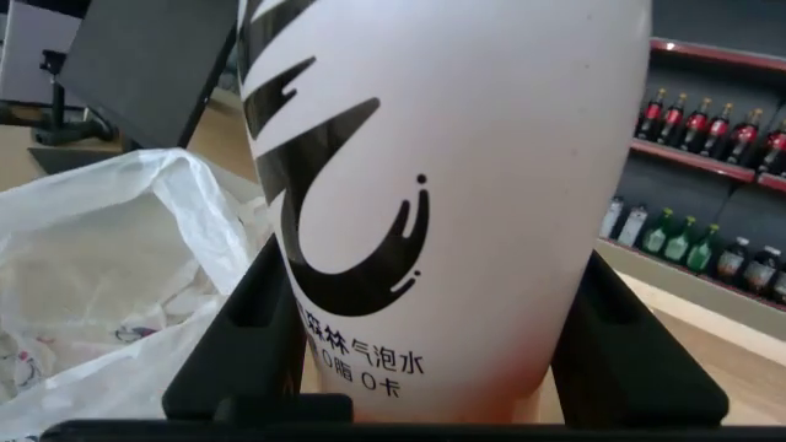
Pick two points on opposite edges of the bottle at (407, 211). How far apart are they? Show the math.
Actual size ≈ 5.7 cm
Edges: (272, 211), (602, 211)
Size in pixels = 602 - 272 = 330 px
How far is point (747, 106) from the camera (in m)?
1.315
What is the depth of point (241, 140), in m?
0.787
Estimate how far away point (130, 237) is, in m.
0.439
